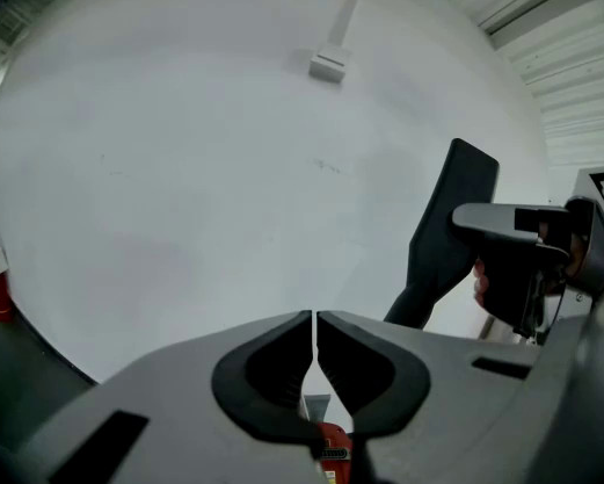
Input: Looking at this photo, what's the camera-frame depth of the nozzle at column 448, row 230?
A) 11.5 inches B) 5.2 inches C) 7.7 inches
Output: B) 5.2 inches
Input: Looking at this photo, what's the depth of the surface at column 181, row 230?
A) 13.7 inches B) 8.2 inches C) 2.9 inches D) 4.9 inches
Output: A) 13.7 inches
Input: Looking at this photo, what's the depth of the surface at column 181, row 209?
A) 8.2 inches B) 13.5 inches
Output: B) 13.5 inches
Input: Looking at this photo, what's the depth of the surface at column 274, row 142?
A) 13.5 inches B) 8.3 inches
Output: A) 13.5 inches
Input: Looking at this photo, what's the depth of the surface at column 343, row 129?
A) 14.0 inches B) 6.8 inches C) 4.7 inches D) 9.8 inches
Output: A) 14.0 inches
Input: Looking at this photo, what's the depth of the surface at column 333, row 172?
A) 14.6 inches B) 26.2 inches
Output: A) 14.6 inches
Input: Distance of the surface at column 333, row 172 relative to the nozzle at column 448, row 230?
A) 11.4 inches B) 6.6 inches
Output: A) 11.4 inches
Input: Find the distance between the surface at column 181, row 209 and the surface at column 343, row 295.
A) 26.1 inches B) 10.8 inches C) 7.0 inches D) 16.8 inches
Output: D) 16.8 inches
